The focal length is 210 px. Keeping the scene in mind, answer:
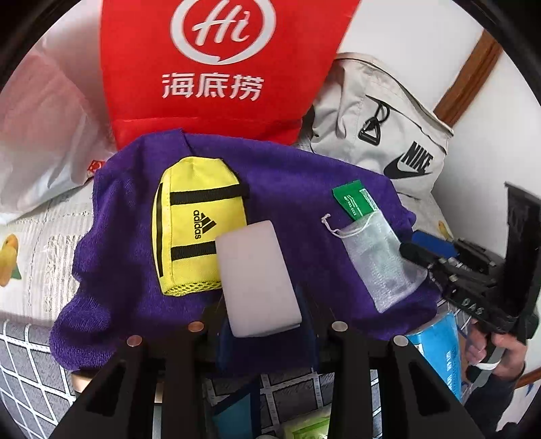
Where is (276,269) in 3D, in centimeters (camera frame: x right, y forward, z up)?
(0.4, 9.3, -1.6)

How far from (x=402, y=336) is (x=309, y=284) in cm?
11.6

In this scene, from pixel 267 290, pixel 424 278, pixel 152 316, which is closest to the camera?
pixel 267 290

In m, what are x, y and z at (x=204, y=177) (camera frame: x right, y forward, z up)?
(-0.052, 0.163, 0.047)

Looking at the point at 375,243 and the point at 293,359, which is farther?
the point at 375,243

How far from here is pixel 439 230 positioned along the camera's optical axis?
32.7 centimetres

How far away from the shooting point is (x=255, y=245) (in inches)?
3.87

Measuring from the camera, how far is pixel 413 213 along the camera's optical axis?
0.236 m

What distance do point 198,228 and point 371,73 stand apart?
10.97 inches

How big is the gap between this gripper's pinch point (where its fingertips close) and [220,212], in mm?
70

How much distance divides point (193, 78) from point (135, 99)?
2.46 inches

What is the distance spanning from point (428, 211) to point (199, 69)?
0.466 m

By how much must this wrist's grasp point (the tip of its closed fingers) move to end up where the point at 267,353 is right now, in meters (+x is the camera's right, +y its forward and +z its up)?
(0.001, 0.001, -0.051)

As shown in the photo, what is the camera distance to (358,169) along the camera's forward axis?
251mm

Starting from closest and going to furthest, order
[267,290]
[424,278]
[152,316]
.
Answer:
[267,290] → [152,316] → [424,278]

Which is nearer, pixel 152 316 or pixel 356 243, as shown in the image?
pixel 152 316

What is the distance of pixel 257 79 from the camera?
6.11 inches

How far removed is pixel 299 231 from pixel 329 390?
15.7 cm

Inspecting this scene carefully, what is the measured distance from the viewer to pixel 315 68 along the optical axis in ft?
0.500

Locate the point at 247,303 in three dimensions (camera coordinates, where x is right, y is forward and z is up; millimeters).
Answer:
(-8, 84, -29)

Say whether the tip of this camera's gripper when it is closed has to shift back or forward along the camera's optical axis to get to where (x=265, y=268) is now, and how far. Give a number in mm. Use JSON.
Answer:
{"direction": "back", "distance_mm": 38}

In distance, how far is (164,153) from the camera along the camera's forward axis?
17.6cm

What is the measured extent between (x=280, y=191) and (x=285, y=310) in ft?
0.528

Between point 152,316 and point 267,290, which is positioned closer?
point 267,290

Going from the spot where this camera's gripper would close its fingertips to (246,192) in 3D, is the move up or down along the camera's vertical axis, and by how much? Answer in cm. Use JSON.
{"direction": "up", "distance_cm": 7.0}

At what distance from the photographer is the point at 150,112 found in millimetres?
160

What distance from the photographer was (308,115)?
0.254 metres
